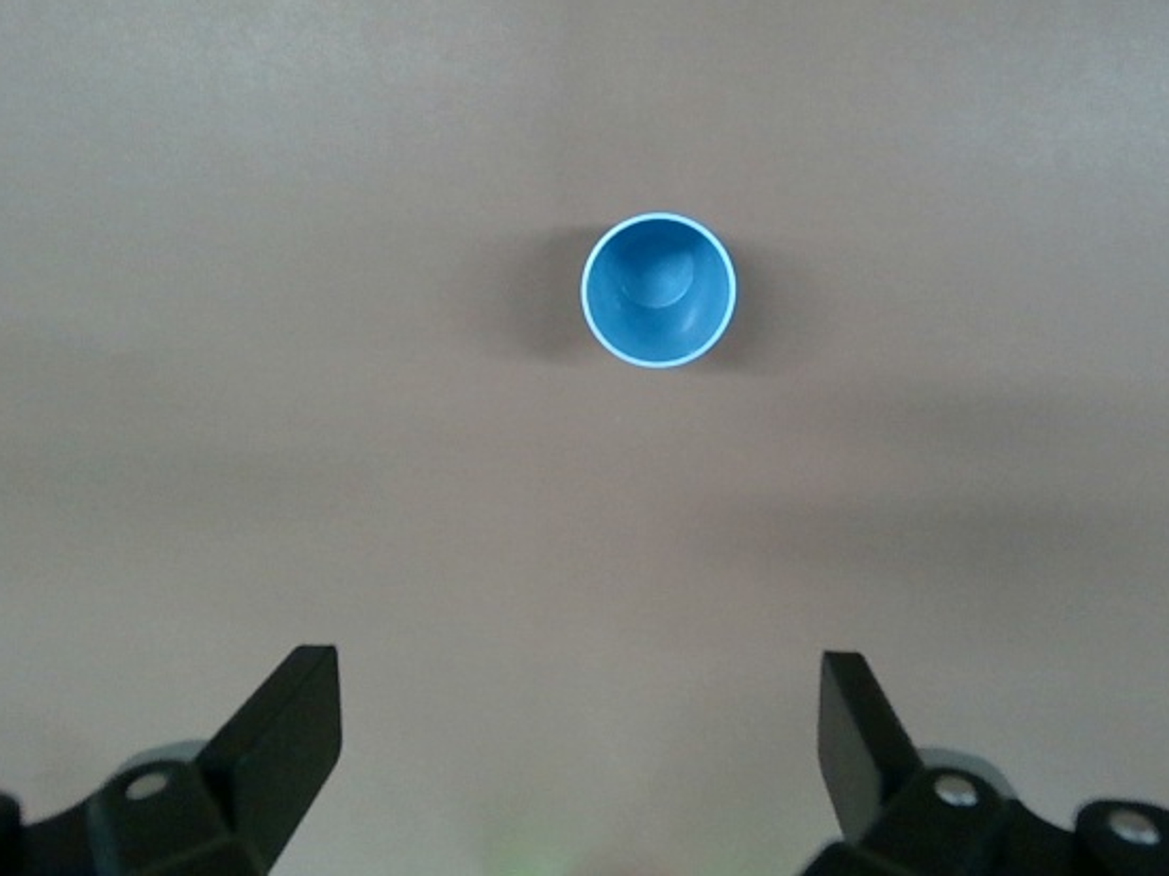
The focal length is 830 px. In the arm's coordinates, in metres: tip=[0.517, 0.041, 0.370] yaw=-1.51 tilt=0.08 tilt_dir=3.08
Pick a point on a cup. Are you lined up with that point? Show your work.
Cup: pixel (659, 290)
Going straight down, the gripper lands at: (623, 348)
Gap right in the image ≈ 0.023 m
Gap up in the image ≈ 0.038 m
Image right, in the arm's axes = (cos(yaw), sin(yaw)) = (cos(-1.51), sin(-1.51)) = (0.061, -0.998)
Image up, in the arm's axes = (-sin(yaw), cos(yaw)) = (0.998, 0.061)
Move = gap right * image right + gap up * image up = 0.023 * (0.061, -0.998) + 0.038 * (0.998, 0.061) = (0.039, -0.021) m
Goal = tip + move = (0.517, 0.041) + (0.039, -0.021) = (0.556, 0.020) m
Length of the move = sqrt(0.039^2 + (-0.021)^2) = 0.044 m
Lined up (within 0.02 m)? 0.044 >= 0.02, so no
